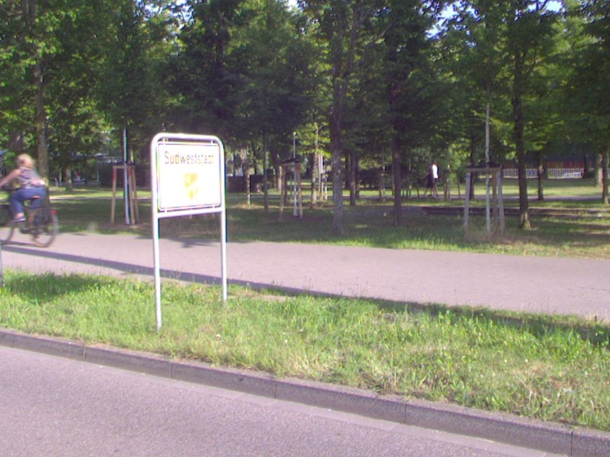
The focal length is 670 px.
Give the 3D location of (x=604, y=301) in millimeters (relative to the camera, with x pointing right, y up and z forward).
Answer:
(3037, -701, 6887)

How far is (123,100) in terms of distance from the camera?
633 inches

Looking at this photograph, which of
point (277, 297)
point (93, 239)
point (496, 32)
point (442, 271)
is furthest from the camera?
point (93, 239)

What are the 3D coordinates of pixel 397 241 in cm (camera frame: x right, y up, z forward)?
(158, -22, 1151)

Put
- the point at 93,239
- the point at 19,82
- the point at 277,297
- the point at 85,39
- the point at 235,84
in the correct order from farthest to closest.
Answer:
the point at 85,39 > the point at 19,82 > the point at 235,84 > the point at 93,239 > the point at 277,297

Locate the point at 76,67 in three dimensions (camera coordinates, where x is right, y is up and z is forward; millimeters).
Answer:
(-6133, 4158, 17665)

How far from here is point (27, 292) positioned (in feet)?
26.1

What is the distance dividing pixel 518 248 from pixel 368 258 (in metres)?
2.47

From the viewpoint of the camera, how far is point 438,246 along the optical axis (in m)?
10.9

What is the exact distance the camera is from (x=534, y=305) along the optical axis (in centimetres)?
672

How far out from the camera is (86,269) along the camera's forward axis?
31.4 ft

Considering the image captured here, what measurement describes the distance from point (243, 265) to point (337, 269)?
55.9 inches

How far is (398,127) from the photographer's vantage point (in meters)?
16.0

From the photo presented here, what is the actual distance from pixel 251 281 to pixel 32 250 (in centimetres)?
550

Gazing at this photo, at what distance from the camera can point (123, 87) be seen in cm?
1594

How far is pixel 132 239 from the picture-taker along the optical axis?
12912 mm

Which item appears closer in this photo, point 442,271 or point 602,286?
point 602,286

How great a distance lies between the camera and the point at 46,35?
15.4 m

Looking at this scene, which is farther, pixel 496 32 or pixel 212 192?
pixel 496 32

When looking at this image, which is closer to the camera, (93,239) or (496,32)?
(496,32)

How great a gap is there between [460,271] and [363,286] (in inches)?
57.6

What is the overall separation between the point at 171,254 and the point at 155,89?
4243 millimetres

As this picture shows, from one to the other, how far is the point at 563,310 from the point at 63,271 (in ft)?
21.2
